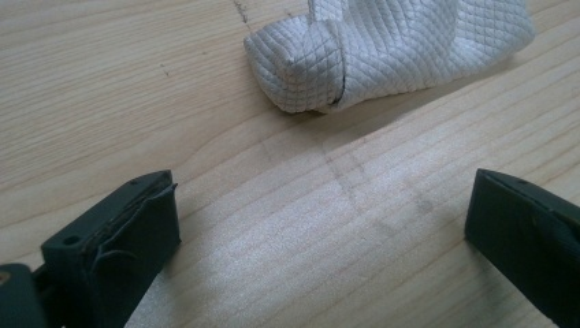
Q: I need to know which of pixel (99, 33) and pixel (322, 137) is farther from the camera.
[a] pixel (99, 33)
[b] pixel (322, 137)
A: a
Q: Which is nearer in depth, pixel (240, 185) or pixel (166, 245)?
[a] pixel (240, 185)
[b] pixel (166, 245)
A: b
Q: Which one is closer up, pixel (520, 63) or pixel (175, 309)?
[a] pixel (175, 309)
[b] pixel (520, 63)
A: a
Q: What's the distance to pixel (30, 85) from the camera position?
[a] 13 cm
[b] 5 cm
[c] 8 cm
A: a
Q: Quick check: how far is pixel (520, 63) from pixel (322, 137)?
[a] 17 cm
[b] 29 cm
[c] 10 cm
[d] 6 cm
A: c
